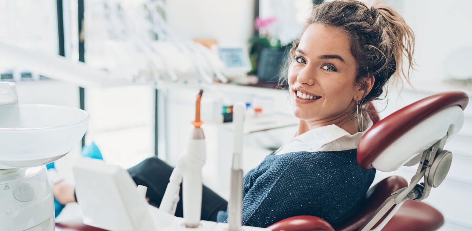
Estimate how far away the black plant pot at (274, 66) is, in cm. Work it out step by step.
Edges: (272, 47), (272, 82)
Real span ≈ 26.0 cm
Apparent span = 82 − 47 = 35 px
Focal length ≈ 360 px
Depth = focal length × real span ÷ apparent span = 360 × 26.0 ÷ 35 = 267.4 cm
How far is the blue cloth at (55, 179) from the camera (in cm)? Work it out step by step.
Edges: (102, 155), (54, 216)
Real span ≈ 36.6 cm
Apparent span = √((102 − 54)² + (216 − 155)²) = 78 px
Depth = focal length × real span ÷ apparent span = 360 × 36.6 ÷ 78 = 168.9 cm
